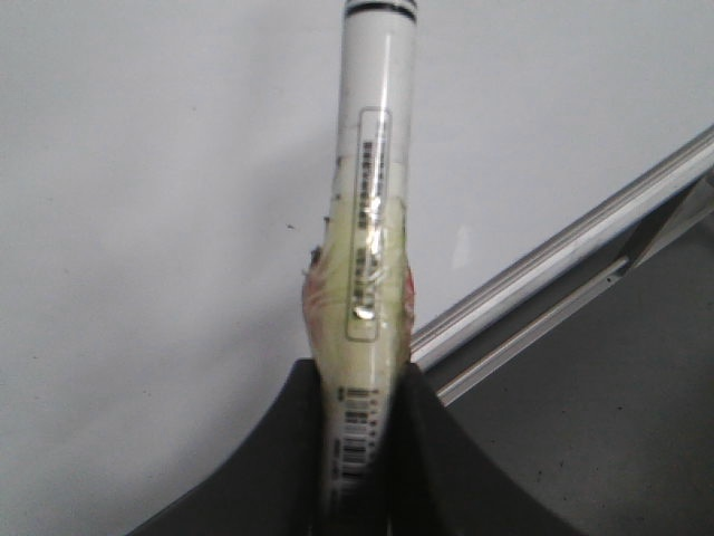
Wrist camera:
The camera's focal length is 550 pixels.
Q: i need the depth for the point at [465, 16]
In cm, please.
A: 18.5 cm
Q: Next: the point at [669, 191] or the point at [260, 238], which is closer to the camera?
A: the point at [260, 238]
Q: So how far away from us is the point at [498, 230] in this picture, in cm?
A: 23.0 cm
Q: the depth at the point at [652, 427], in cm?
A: 97.2 cm
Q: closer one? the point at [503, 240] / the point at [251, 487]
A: the point at [251, 487]
